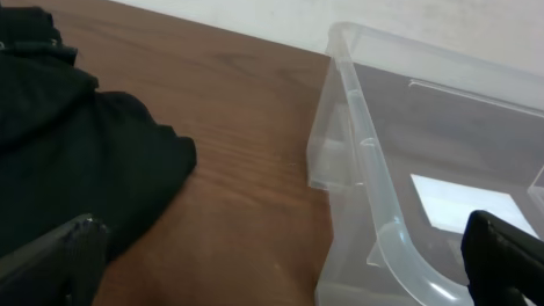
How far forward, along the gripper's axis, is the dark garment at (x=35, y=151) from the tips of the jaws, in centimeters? 13.5 cm
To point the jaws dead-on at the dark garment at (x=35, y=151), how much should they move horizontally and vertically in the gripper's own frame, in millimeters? 158 mm to the left, 67 mm down
